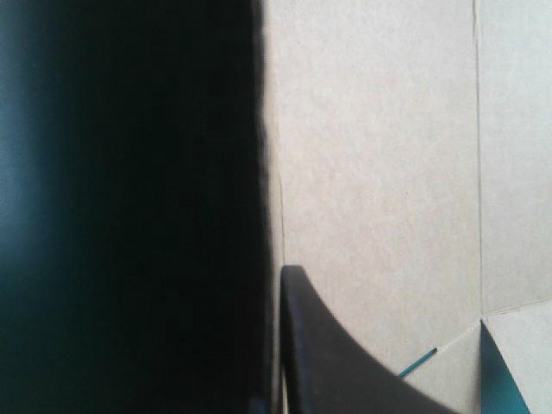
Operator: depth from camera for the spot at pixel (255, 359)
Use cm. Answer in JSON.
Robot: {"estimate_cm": 7.4}
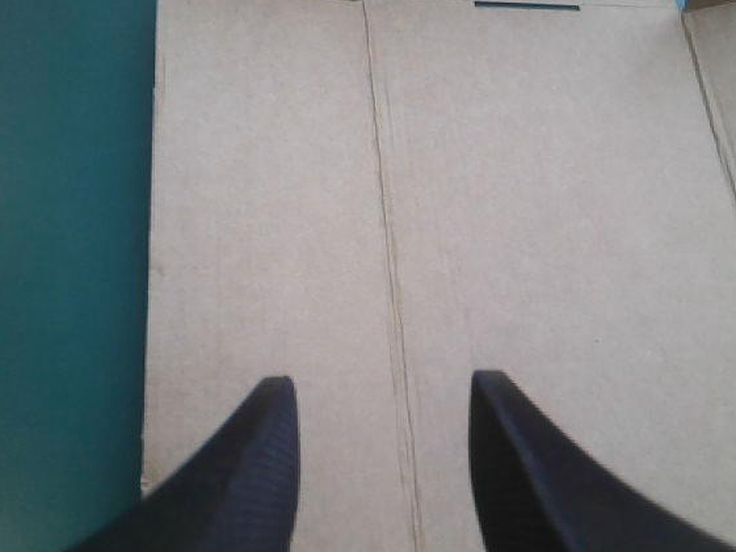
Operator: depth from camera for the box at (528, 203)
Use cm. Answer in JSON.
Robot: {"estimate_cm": 29.8}
